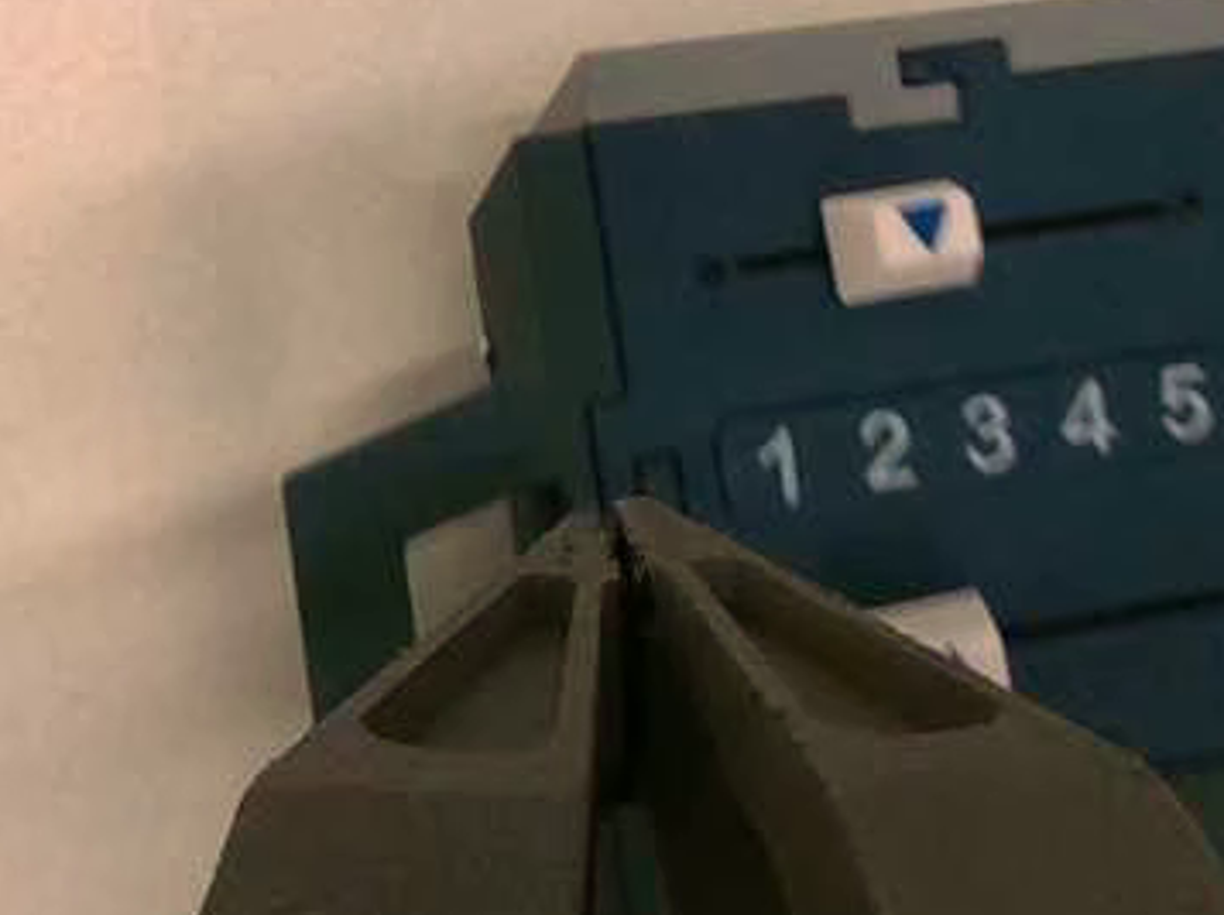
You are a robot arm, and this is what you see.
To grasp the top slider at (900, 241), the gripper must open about 2.0 cm.
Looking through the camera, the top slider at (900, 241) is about 19.2 cm away.
